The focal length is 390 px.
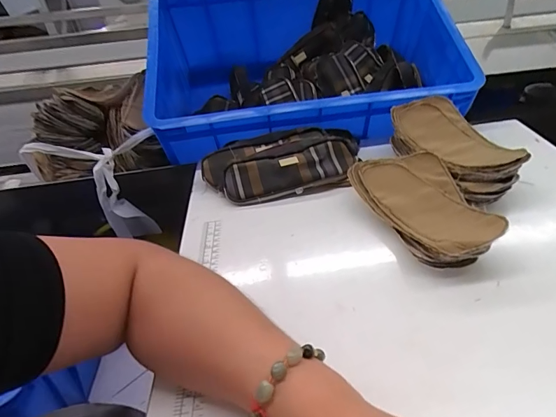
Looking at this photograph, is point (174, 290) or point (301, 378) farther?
point (174, 290)

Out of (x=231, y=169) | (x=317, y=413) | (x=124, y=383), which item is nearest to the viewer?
(x=317, y=413)

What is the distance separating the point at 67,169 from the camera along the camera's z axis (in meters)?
0.662

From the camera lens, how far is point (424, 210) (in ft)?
1.418

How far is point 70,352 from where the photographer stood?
0.972ft

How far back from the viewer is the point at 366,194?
0.465 m

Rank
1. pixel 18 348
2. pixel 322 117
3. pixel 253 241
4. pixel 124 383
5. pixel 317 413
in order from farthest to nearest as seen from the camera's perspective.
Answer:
1. pixel 124 383
2. pixel 322 117
3. pixel 253 241
4. pixel 18 348
5. pixel 317 413

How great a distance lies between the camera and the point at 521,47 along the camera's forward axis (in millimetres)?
906

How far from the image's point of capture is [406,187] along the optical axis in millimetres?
466

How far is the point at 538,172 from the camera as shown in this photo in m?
0.495

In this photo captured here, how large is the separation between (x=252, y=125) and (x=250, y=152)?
63mm

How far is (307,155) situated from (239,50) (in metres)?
0.536

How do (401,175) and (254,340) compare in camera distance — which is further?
(401,175)

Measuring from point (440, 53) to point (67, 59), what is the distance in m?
0.794

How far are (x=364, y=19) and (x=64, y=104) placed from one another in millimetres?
588

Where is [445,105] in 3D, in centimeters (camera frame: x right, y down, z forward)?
(24.5, -15.1, 55.2)

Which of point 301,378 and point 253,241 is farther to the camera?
point 253,241

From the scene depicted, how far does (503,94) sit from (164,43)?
0.808 metres

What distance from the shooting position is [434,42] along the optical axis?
2.303ft

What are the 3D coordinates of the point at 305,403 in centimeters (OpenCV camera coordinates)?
(1.7, 11.9, 23.6)

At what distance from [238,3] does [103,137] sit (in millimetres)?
371

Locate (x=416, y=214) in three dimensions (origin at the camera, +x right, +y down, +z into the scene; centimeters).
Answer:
(15.8, 0.7, 43.1)

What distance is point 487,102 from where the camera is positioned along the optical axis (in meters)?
0.954
